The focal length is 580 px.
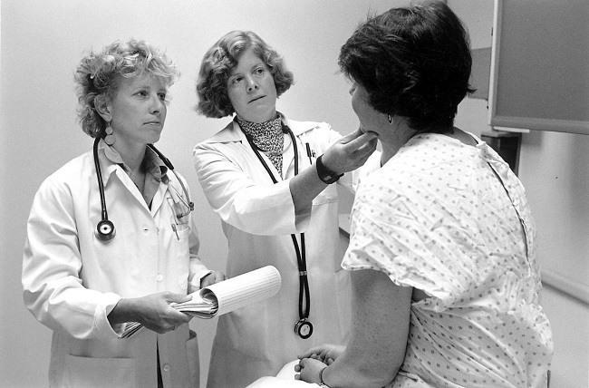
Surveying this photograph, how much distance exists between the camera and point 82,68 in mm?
1651

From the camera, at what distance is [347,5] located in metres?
2.17

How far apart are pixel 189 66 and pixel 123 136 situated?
546 millimetres

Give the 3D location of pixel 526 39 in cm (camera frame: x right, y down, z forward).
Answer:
(65, -43, 163)

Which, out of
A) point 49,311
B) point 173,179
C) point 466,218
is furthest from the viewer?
point 173,179

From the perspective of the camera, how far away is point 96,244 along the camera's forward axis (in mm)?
1545

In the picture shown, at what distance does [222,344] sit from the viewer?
1.87 meters

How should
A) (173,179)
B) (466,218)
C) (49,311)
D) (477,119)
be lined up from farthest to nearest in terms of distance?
1. (477,119)
2. (173,179)
3. (49,311)
4. (466,218)

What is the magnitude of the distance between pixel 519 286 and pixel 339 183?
1.01 m

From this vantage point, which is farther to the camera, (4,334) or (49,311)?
(4,334)

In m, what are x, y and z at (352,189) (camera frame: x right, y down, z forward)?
(0.19, -0.02, 1.96)

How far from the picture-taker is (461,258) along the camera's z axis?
37.2 inches

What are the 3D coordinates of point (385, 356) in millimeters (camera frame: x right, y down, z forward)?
(157, 280, 1000)

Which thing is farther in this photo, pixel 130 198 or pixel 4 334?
pixel 4 334

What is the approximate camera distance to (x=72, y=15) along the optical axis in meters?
1.96

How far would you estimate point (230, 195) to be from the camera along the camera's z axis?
5.57ft

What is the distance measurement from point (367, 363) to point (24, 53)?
1.59 m

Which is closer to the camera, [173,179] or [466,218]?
[466,218]

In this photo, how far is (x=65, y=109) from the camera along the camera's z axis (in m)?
2.01

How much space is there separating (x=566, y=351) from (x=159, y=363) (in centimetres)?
120

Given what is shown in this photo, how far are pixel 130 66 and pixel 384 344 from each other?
41.7 inches

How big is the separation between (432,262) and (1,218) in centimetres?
164

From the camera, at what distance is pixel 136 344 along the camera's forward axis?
1.61 metres
